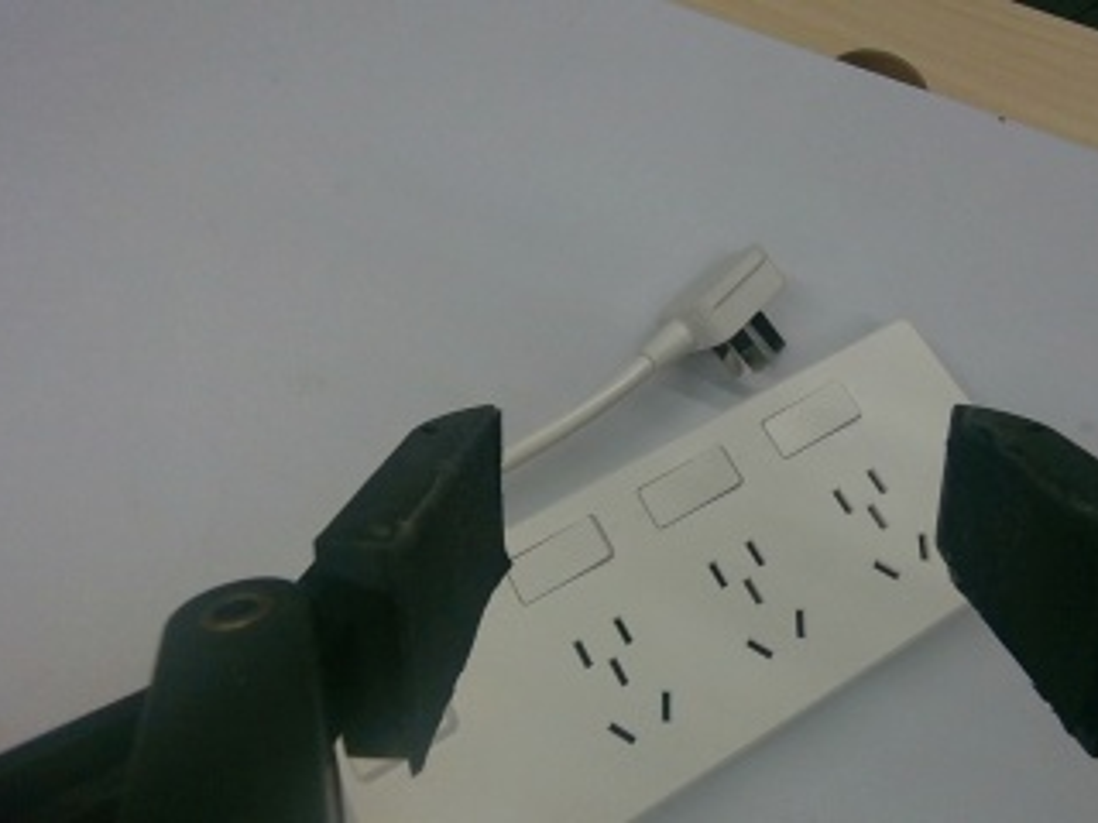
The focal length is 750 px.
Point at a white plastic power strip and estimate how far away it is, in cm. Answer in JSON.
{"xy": [718, 584], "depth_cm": 21.2}
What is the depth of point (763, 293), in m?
0.240
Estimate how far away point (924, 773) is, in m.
0.219
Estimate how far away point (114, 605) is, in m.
0.227
